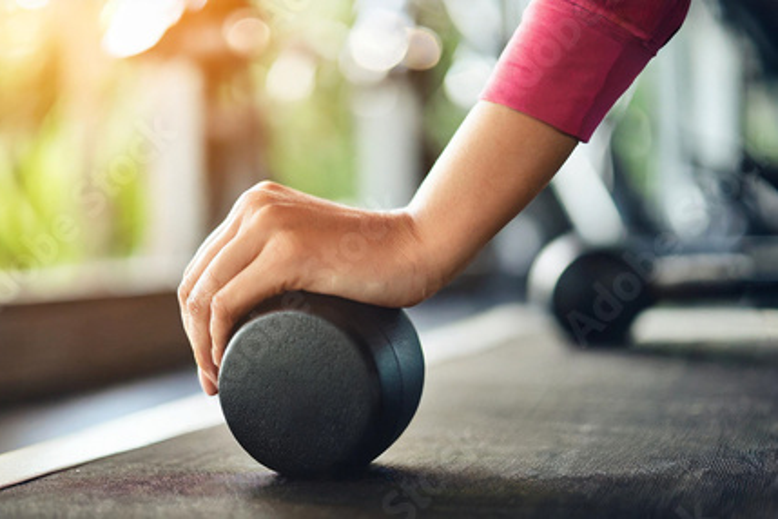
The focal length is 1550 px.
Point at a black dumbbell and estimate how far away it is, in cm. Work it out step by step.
Location: (320, 383)
Edges: (222, 405), (421, 360)
Apparent span = √((421 − 222)² + (405 − 360)²) = 204 px
Physical span ≈ 10.5 cm
Depth = focal length × physical span / apparent span = 1550 × 10.5 / 204 = 79.8 cm
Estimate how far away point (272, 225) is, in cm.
79.6
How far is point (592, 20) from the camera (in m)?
0.802
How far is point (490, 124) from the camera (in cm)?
81.7
